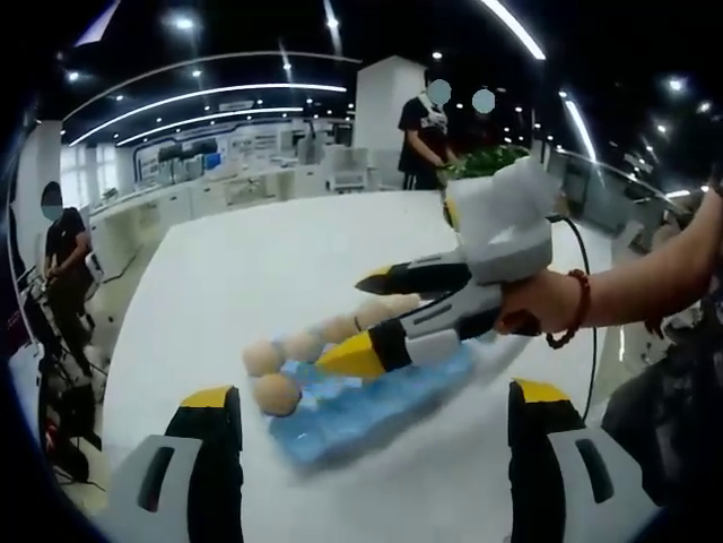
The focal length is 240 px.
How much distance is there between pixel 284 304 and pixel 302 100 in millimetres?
6549

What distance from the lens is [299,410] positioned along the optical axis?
0.186 metres

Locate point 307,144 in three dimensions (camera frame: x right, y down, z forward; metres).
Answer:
(-0.892, -1.870, 2.976)

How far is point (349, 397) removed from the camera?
0.205m

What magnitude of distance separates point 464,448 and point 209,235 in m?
0.818

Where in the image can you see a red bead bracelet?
[583, 315]

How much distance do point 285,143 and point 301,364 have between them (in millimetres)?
6690

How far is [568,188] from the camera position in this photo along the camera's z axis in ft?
12.768

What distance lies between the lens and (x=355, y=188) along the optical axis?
2.905 meters

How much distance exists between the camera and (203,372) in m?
0.235

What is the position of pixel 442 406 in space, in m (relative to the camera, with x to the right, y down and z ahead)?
(0.079, 0.143, 0.227)

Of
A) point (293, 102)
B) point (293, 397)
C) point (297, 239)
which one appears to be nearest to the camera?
point (293, 397)

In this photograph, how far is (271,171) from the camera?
243.3cm

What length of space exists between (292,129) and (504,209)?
6820mm

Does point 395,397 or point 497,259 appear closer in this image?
point 497,259

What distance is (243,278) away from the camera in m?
0.434

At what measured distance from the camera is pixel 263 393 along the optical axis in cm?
17.7

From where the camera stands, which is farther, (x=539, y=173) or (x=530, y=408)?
(x=539, y=173)
